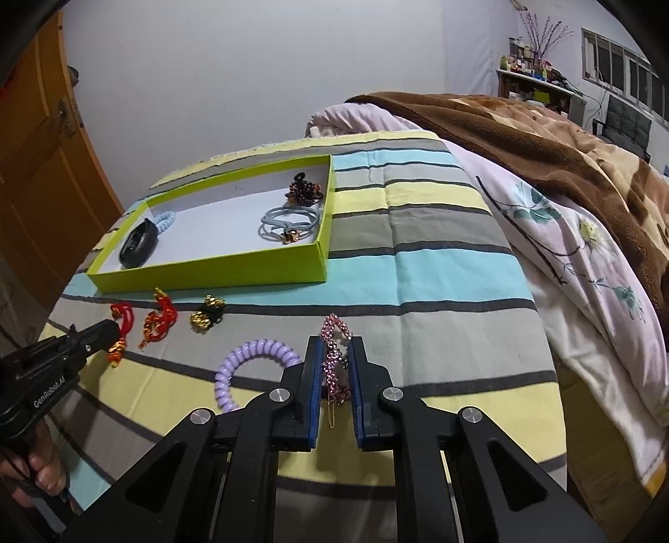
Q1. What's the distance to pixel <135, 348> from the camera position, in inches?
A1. Somewhere near 6.2 in.

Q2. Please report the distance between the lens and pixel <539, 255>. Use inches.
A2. The camera is 10.1 in from pixel <539, 255>.

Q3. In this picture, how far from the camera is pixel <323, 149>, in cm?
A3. About 35.0 cm from the camera.

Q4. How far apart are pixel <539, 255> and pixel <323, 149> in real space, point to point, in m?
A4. 0.341 m or so.

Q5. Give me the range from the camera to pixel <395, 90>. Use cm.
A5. That's 119.7 cm.

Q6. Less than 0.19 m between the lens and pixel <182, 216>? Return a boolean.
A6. false

